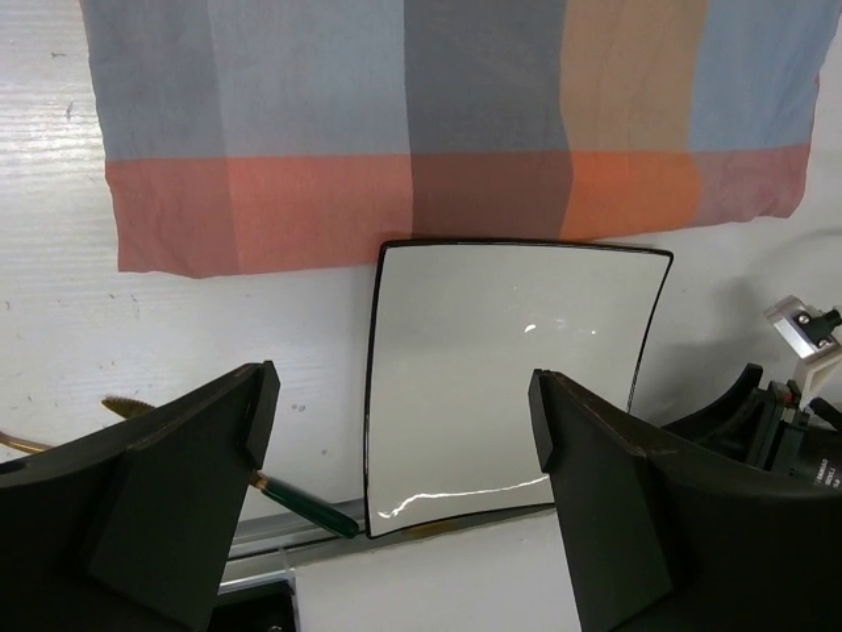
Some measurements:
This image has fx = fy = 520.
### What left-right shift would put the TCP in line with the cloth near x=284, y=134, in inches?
2.8 inches left

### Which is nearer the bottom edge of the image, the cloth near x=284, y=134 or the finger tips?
the finger tips

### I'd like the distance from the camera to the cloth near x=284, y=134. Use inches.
11.2 inches

